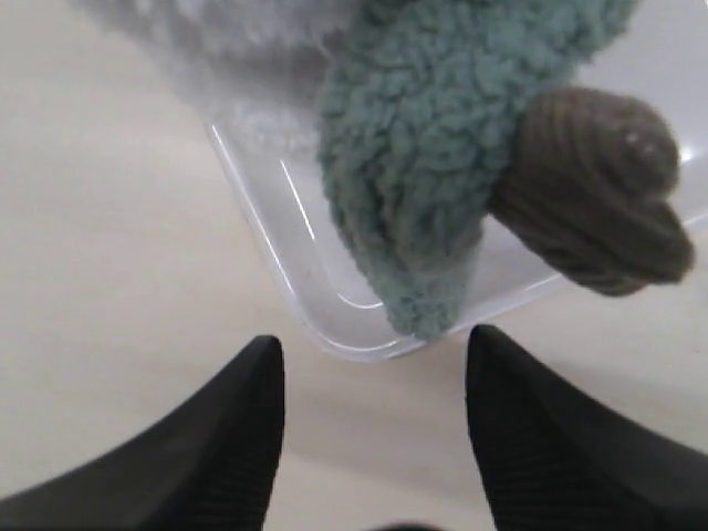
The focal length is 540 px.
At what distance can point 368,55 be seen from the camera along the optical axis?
88 millimetres

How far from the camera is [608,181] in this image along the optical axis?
0.076 m

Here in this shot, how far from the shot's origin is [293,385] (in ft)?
0.738

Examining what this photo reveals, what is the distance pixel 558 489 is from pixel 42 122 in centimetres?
24.7

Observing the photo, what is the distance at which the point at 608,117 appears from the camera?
2.94 inches

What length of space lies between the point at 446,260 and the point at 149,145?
6.79 inches

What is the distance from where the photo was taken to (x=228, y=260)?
0.226 meters

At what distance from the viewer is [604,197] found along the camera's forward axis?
7.7 centimetres

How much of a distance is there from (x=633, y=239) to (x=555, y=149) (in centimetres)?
1.7

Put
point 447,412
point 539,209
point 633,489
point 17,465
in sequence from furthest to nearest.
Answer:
point 17,465
point 447,412
point 539,209
point 633,489

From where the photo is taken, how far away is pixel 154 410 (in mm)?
236

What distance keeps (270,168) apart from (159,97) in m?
0.057

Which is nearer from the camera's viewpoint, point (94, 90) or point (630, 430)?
point (630, 430)

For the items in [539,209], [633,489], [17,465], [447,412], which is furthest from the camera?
[17,465]

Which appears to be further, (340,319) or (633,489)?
(340,319)

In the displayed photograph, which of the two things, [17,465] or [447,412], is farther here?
[17,465]

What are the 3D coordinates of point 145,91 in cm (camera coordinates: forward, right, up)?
(22.9, -8.6, 6.3)

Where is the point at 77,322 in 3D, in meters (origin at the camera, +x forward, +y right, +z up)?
(0.240, -0.120, -0.035)

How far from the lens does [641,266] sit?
0.267 ft

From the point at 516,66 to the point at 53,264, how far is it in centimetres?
22.6

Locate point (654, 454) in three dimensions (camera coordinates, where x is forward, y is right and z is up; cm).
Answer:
(6.6, 3.6, -2.6)

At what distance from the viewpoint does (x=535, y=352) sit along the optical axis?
206 millimetres

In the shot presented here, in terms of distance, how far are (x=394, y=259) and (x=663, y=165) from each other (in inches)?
1.80
